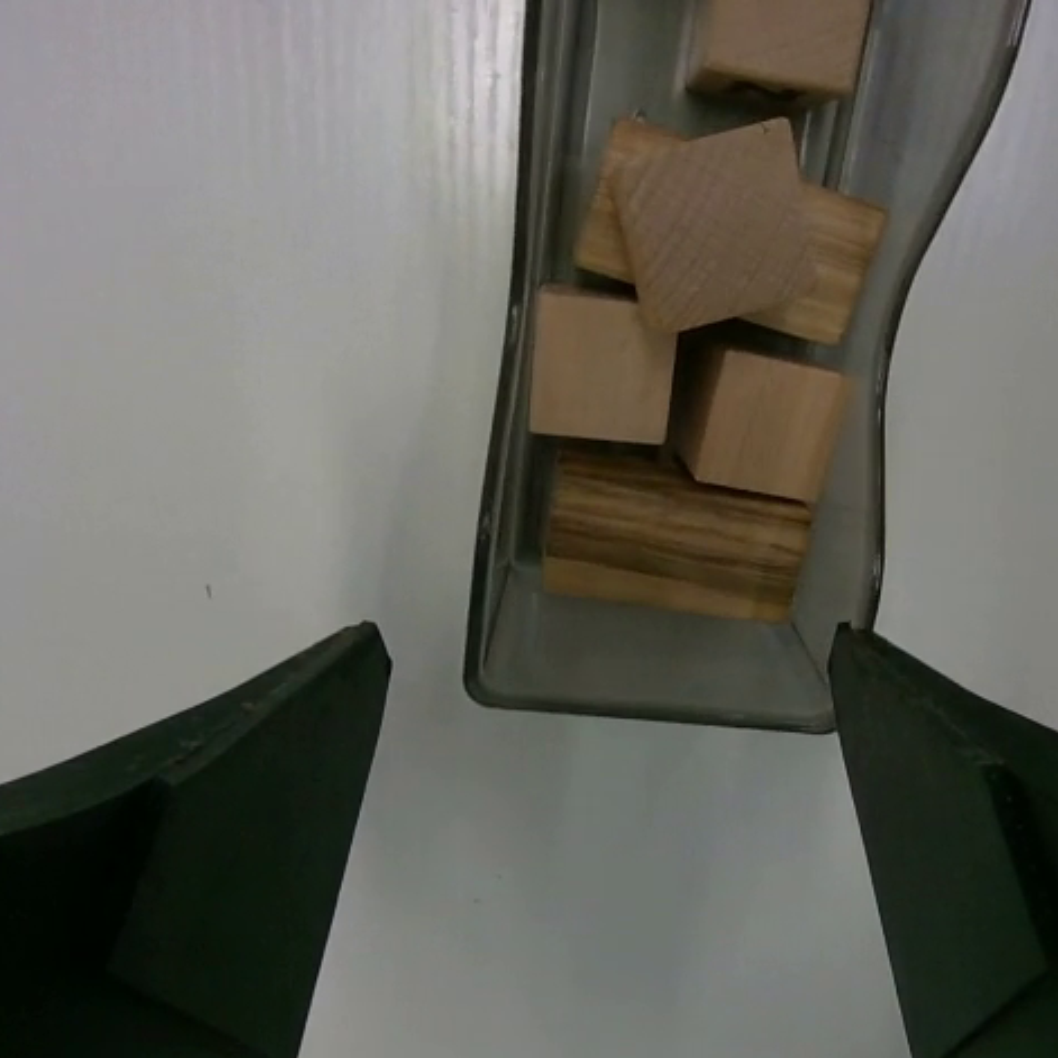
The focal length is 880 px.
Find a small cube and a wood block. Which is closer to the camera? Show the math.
Small cube: at (794, 50), depth ≈ 16.9 cm
Wood block: at (648, 537), depth ≈ 20.4 cm
Compare the depths: 16.9 < 20.4
Answer: small cube
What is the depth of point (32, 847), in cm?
6.5
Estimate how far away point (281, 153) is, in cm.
19.7
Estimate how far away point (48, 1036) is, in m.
0.070
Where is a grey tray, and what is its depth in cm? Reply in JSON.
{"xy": [603, 61], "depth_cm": 19.5}
